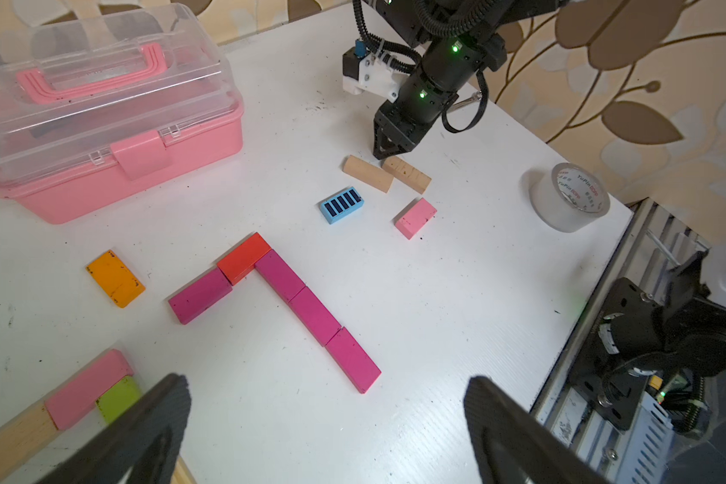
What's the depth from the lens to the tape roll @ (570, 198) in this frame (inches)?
approx. 17.8 inches

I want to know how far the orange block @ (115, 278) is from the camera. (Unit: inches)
approx. 12.0 inches

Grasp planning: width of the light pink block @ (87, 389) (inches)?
approx. 1.2 inches

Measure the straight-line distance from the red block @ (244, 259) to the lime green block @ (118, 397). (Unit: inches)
approx. 6.4 inches

